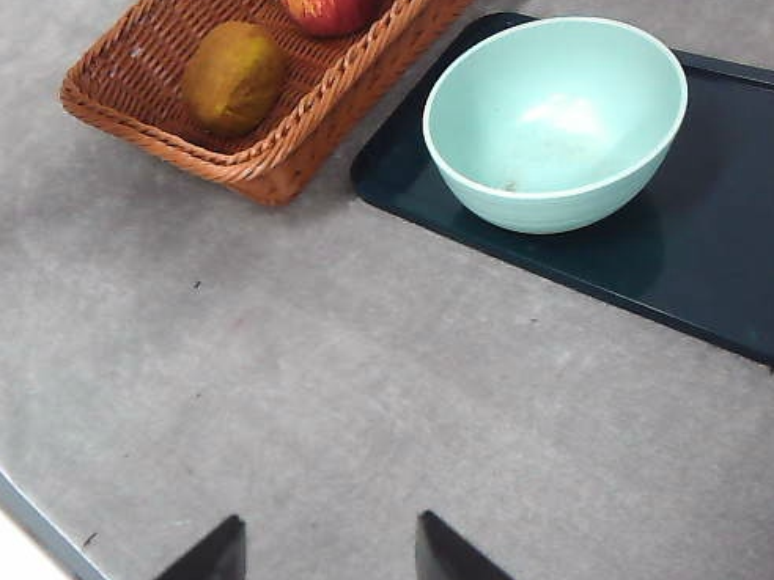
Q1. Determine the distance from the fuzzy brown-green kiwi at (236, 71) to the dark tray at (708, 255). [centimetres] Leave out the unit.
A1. 28.3

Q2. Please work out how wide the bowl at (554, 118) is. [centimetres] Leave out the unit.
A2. 11.8

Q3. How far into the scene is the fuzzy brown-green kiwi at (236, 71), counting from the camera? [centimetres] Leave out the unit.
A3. 43.0

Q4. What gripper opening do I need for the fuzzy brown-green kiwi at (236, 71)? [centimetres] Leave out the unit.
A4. 5.7

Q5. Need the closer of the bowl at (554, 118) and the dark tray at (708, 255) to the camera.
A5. dark tray

